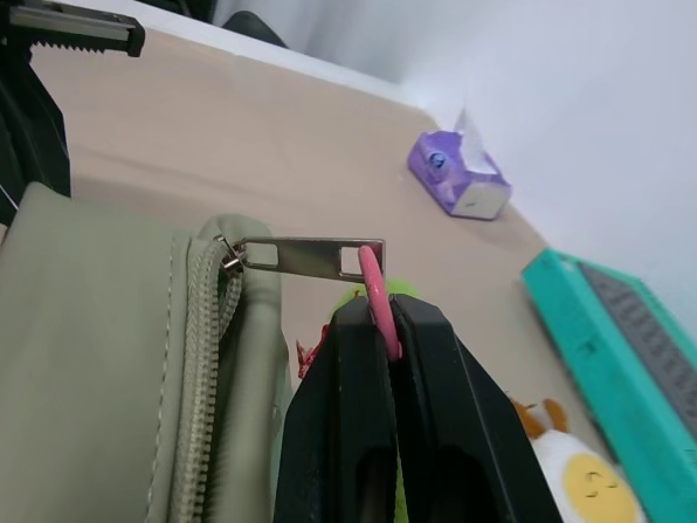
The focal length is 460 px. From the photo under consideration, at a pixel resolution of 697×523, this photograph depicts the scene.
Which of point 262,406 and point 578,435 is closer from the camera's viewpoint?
point 262,406

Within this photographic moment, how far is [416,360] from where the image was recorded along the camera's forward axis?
0.234 feet

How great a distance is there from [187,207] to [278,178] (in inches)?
4.90

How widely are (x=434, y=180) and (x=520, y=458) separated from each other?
572 mm

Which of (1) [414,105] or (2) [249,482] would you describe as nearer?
(2) [249,482]

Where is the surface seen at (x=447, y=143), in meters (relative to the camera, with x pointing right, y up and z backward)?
(0.131, 0.157, -0.619)

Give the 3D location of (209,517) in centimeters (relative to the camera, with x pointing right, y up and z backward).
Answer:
(-2.5, -4.7, -8.3)

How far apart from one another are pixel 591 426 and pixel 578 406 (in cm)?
2.0

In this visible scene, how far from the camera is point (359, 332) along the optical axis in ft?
0.247

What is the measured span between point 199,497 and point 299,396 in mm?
34

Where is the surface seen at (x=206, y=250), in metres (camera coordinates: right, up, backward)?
(-0.035, 0.003, -0.112)

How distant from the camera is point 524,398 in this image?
39.3 cm

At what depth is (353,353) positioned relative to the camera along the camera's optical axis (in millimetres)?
71

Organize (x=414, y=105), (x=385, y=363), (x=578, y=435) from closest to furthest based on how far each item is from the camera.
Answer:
(x=385, y=363), (x=578, y=435), (x=414, y=105)

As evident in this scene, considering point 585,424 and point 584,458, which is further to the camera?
point 585,424

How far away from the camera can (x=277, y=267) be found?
0.121m

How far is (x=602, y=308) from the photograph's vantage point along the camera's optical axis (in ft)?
1.488

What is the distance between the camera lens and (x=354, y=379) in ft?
0.219

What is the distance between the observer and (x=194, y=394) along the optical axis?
9.2cm

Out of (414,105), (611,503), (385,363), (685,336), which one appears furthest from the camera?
(414,105)

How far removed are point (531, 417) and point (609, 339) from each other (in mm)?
138

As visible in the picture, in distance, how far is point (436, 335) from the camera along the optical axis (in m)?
0.076

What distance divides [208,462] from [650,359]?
0.450m
